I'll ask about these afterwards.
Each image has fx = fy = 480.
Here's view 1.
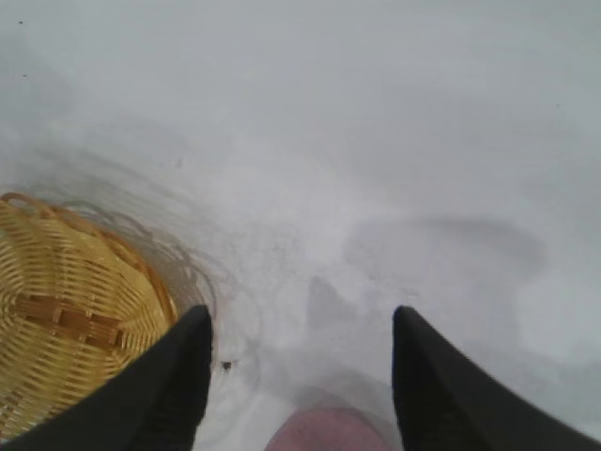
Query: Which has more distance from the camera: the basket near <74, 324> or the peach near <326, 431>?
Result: The basket.
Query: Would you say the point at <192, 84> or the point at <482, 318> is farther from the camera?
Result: The point at <192, 84>.
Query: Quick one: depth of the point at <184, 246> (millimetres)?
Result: About 257 millimeters.
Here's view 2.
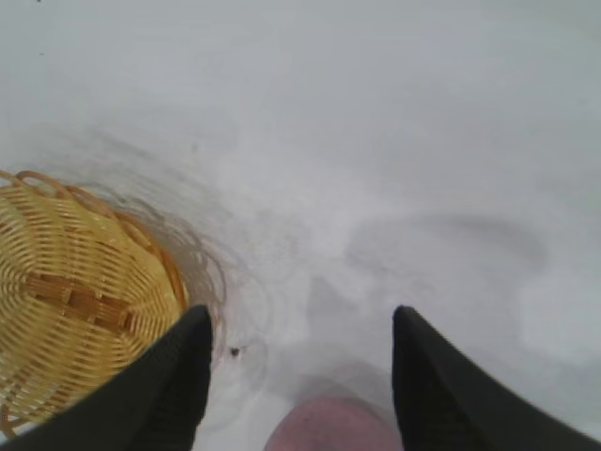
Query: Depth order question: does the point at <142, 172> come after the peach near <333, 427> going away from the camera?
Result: Yes.
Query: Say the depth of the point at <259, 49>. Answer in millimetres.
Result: About 263 millimeters.
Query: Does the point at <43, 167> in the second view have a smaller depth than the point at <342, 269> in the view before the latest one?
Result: No.
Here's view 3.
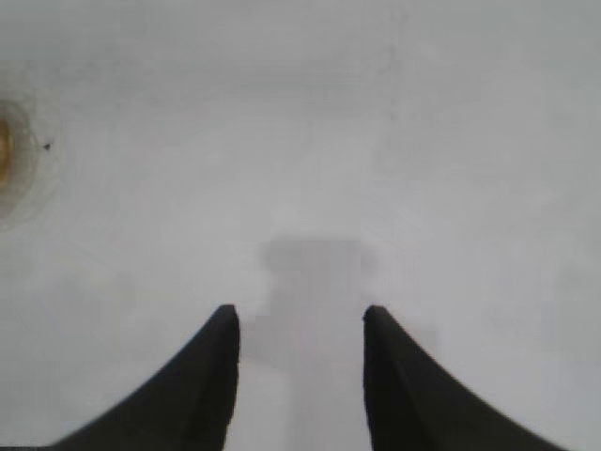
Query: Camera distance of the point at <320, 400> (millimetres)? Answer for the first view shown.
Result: About 226 millimeters.
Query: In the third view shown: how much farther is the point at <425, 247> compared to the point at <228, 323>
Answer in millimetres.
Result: About 261 millimeters.
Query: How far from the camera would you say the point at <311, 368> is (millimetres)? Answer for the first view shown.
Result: About 230 millimeters.
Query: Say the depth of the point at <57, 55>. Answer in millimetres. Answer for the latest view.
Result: About 375 millimeters.
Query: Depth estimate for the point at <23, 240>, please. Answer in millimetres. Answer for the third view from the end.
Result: About 261 millimeters.
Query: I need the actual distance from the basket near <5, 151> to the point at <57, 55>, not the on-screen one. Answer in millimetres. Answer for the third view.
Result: About 84 millimeters.
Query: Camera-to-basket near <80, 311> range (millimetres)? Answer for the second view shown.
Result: About 261 millimeters.
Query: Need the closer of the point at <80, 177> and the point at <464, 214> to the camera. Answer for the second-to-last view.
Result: The point at <464, 214>.
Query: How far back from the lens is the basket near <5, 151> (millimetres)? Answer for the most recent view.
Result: About 372 millimeters.
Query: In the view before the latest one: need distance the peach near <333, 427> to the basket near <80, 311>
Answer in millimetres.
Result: About 148 millimeters.
